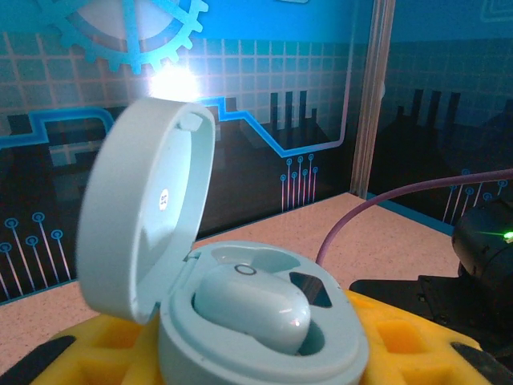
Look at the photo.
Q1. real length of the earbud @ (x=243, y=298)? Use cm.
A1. 2.2 cm

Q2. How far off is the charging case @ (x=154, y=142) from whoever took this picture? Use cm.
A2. 4.8 cm

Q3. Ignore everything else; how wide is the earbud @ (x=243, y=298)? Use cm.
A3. 1.2 cm

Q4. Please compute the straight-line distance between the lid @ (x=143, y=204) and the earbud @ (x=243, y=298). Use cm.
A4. 2.4 cm

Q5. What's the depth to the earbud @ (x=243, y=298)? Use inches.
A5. 2.2 in

